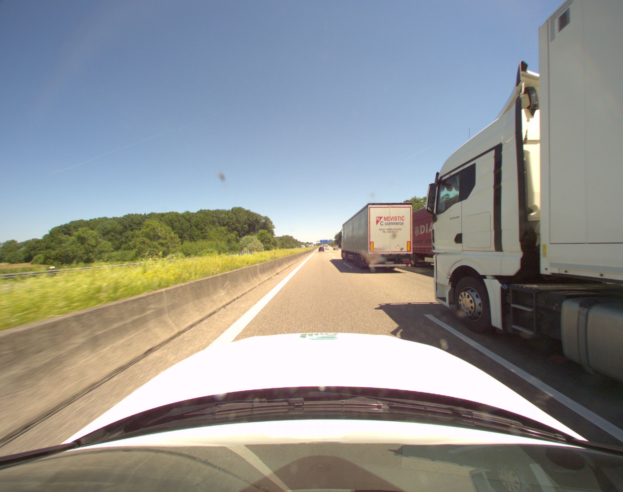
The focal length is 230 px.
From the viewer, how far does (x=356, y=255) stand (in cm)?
1770

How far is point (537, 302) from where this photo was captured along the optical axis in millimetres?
2873

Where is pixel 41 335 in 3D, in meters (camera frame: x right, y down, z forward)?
(-2.73, 0.89, 2.32)

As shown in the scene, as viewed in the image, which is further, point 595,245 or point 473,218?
point 473,218

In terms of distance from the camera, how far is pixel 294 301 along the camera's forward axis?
6.88 meters

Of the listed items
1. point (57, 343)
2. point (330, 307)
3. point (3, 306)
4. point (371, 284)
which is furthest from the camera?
point (371, 284)

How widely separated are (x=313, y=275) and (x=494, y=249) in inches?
400

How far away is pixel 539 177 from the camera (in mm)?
2819

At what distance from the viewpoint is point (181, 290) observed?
4.63m

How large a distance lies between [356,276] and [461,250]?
8217mm

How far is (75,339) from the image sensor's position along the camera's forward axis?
2600 millimetres

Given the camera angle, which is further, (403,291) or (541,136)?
(403,291)

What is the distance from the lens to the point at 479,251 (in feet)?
12.8

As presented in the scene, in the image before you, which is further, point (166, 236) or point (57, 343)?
point (166, 236)

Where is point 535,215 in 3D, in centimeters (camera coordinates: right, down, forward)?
(271, -35, 287)

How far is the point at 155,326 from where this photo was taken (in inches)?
150

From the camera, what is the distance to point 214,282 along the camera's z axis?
6.14 m

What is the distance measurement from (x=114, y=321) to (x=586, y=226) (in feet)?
18.3

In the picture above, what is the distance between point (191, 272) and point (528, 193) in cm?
713

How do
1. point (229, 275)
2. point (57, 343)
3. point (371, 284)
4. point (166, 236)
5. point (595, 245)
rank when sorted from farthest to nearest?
point (166, 236) > point (371, 284) > point (229, 275) > point (57, 343) > point (595, 245)

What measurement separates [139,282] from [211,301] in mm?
1686

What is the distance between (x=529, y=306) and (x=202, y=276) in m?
6.43

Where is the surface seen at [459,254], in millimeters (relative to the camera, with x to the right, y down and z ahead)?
(2741, 181, 4437)
